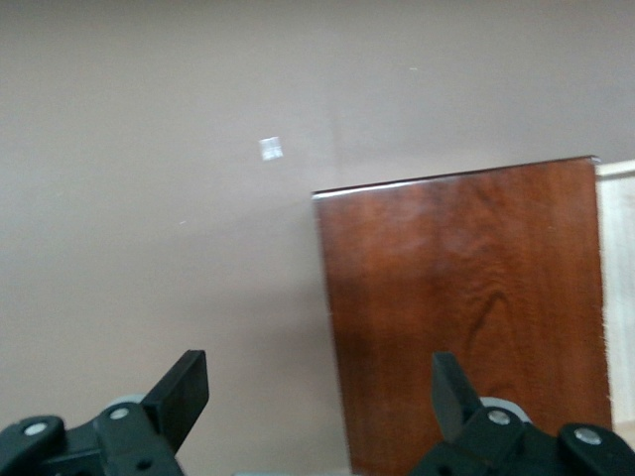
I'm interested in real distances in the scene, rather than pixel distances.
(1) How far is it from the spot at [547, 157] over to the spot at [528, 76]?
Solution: 11.5 cm
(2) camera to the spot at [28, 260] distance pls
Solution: 56.5 cm
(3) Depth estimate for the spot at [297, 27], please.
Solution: 53.0 cm
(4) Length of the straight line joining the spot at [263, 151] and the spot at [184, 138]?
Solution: 11.5 cm
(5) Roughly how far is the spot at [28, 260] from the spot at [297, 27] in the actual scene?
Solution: 51.7 cm
